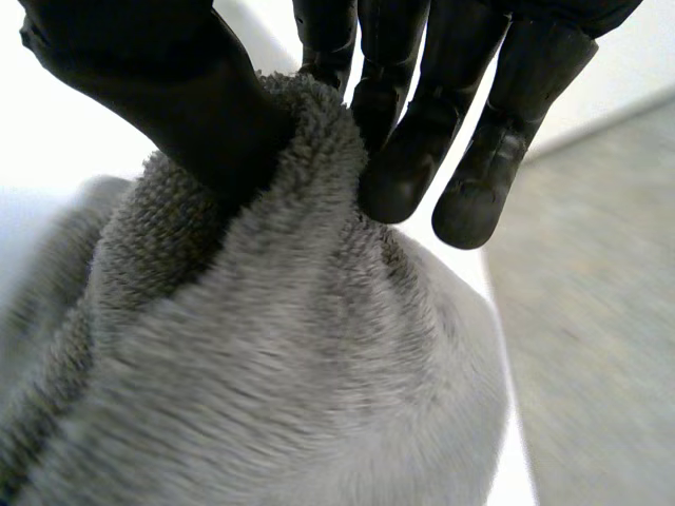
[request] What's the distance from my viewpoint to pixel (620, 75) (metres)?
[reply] 0.657 m from the camera.
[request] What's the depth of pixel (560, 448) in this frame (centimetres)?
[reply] 54.1 cm from the camera.
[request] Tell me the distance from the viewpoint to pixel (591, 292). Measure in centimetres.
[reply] It's about 61.2 cm away.
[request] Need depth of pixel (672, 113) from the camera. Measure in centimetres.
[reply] I'd say 66.9 cm.
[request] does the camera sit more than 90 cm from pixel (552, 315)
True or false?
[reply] false
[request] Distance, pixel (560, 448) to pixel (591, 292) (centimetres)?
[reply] roughly 22.7 cm
